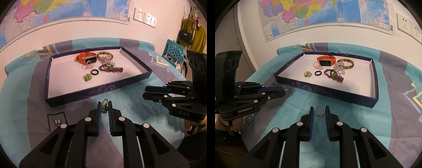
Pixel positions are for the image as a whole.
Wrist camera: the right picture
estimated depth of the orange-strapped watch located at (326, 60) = 0.252 metres.
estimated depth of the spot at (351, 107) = 0.149 metres.
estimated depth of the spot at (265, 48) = 0.624 metres.
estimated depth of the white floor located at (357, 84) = 0.190 metres.
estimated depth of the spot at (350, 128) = 0.071 metres.
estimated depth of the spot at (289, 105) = 0.179 metres.
